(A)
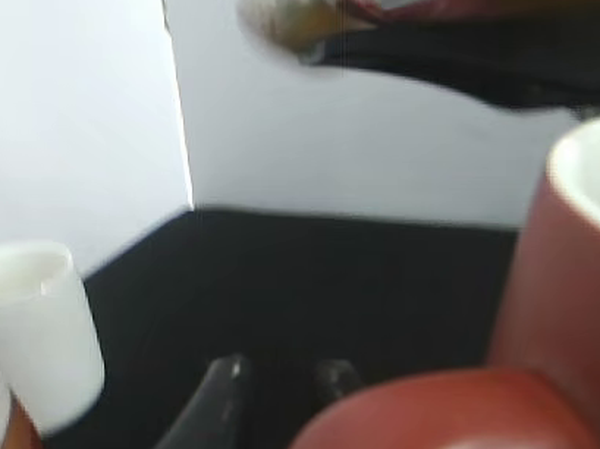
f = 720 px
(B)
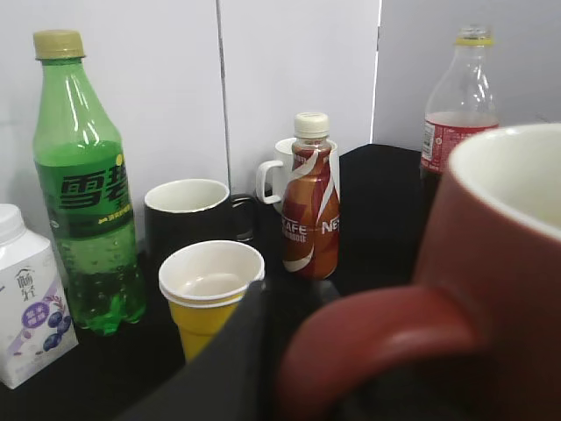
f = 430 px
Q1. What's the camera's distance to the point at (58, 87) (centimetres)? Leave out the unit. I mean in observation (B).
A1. 29.8

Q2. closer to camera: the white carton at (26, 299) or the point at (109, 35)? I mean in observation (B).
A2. white carton at (26, 299)

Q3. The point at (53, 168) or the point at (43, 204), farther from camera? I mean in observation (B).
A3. point at (43, 204)

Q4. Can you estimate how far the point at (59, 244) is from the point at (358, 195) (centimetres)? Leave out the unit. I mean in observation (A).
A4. 28.2

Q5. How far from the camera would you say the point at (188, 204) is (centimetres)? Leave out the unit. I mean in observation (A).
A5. 76.9

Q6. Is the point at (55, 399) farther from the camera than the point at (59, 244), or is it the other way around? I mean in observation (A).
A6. point at (59, 244)

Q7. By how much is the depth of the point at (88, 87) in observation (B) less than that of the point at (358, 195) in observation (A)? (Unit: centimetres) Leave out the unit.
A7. 38.4

